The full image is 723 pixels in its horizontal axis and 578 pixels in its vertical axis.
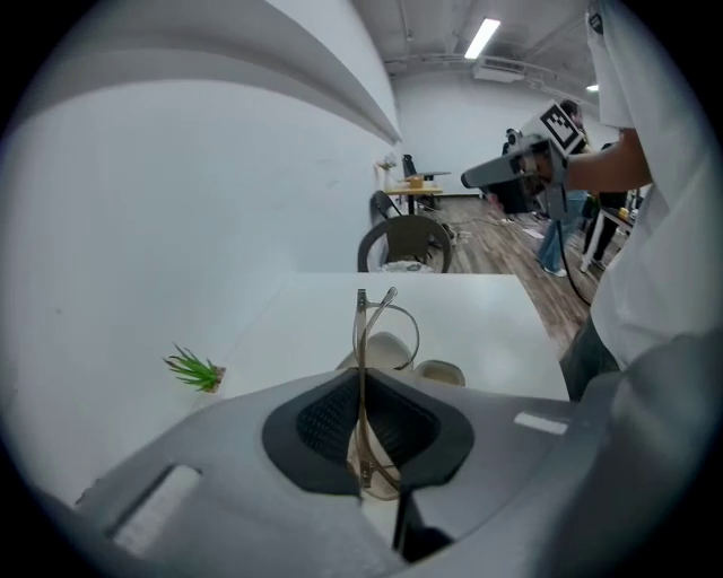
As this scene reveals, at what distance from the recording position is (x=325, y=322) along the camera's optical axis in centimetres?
33.9

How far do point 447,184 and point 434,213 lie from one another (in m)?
1.318

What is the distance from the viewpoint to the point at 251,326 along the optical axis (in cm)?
36.7

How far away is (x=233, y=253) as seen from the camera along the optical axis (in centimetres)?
32.7

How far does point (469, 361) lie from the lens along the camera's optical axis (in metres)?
0.216

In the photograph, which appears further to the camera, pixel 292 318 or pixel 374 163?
pixel 374 163

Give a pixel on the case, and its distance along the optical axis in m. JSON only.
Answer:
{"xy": [435, 371], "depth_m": 0.193}

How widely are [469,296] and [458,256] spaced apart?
1536 mm

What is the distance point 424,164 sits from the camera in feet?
10.402

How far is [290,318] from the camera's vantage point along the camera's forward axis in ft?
1.200

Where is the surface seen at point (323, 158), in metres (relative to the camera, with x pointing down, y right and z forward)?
(-0.570, -0.170, 0.650)

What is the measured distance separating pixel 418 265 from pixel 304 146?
3.046 feet

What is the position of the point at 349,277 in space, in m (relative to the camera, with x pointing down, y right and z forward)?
(-0.022, -0.032, 0.449)

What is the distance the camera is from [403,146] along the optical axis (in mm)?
3116

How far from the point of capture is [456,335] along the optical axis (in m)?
0.254

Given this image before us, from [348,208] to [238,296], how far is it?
0.768m

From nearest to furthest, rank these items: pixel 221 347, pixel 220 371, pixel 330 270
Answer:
pixel 220 371 → pixel 221 347 → pixel 330 270

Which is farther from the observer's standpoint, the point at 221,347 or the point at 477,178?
the point at 221,347
